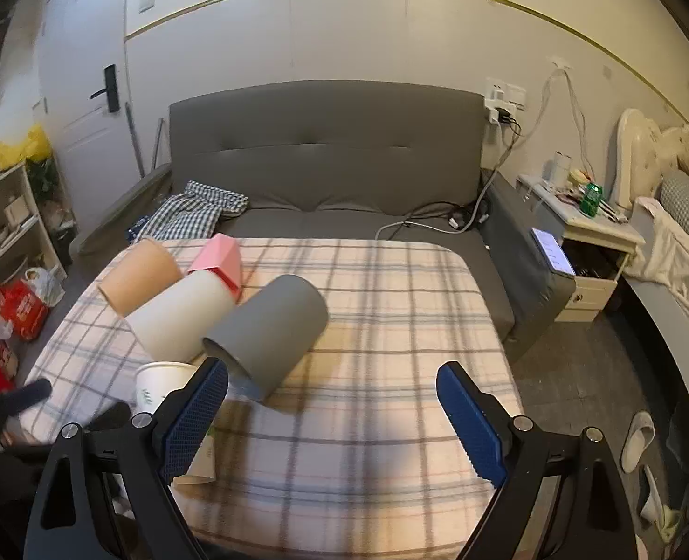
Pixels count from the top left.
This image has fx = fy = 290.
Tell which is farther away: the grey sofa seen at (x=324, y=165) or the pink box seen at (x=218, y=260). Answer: The grey sofa.
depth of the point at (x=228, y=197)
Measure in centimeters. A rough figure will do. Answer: About 93 centimetres.
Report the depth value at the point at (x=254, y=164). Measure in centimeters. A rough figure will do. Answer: About 90 centimetres.
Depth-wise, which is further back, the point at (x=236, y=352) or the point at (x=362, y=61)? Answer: The point at (x=362, y=61).
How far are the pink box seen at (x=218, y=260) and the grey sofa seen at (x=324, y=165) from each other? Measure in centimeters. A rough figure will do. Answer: About 70 centimetres.
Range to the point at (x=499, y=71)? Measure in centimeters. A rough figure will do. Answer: About 71 centimetres.
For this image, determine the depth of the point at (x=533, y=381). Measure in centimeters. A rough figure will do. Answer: About 75 centimetres.
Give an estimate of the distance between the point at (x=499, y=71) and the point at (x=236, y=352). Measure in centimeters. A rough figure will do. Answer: About 114 centimetres.
